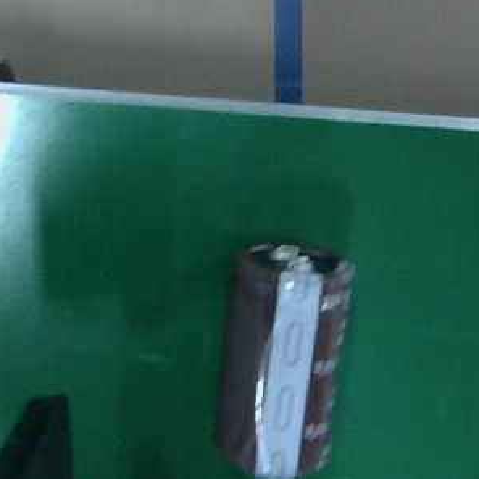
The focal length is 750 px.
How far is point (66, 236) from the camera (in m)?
0.193
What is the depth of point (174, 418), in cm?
20.2
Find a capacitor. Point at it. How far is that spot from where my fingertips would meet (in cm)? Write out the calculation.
Where the fingertips would meet: pixel (291, 409), depth ≈ 16.0 cm
Capacitor: pixel (291, 295), depth ≈ 18.4 cm
Ahead = object depth − fingertip depth = 18.4 − 16.0 = 2.4 cm
Right of the fingertips ≈ 0.2 cm
Down from the fingertips ≈ -1.9 cm
Straight-line distance = √(ahead² + right² + down²) = √(2.4² + 0.2² + (-1.9)²) = 3.1 cm
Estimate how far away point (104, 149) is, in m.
0.191
